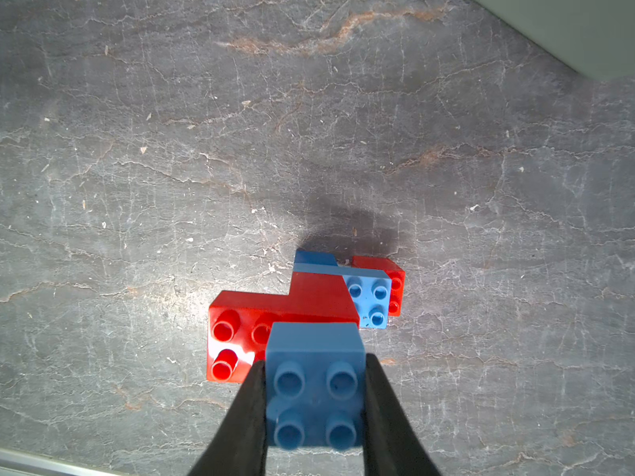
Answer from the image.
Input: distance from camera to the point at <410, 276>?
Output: 23.4 centimetres
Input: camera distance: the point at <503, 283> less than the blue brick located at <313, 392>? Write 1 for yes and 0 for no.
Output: 0
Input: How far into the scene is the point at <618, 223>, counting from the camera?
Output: 23.5 centimetres
